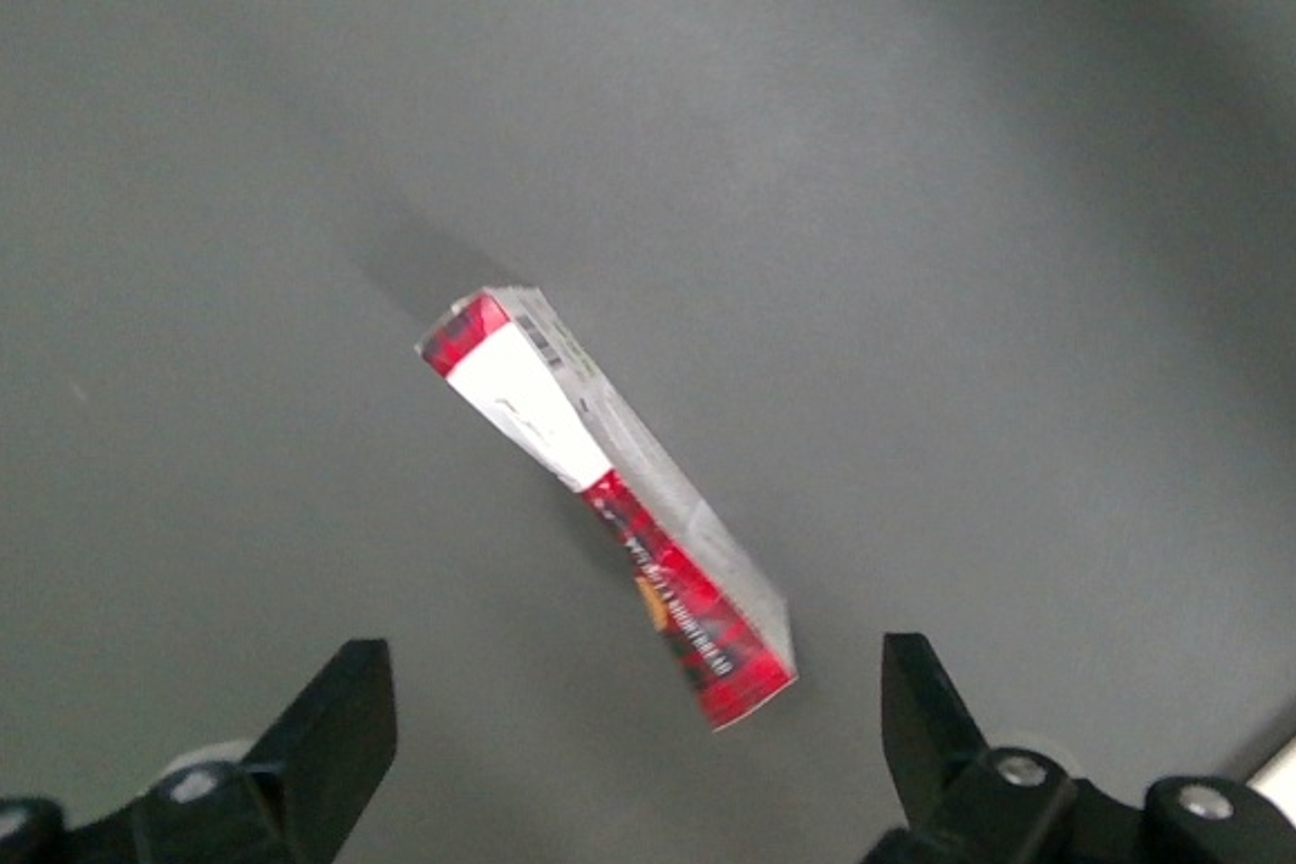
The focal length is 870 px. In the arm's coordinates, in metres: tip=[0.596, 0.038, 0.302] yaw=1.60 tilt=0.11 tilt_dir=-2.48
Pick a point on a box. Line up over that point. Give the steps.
Box: at (605, 504)
Where the gripper would land: (707, 426)
Error right in the picture: about -0.038 m
Error up in the picture: about -0.018 m
Picture right, in the arm's axes = (cos(yaw), sin(yaw)) = (cos(1.60), sin(1.60)) = (-0.029, 1.000)
Picture up, in the arm's axes = (-sin(yaw), cos(yaw)) = (-1.000, -0.029)
Move = error right * picture right + error up * picture up = -0.038 * (-0.029, 1.000) + (-0.018) * (-1.000, -0.029) = (0.019, -0.037) m
Target = tip + move = (0.596, 0.038) + (0.019, -0.037) = (0.615, 0.001) m
Distance to move = sqrt(0.019^2 + (-0.037)^2) = 0.042 m
Lined up to begin with (within 0.02 m)? 0.042 >= 0.02, so no
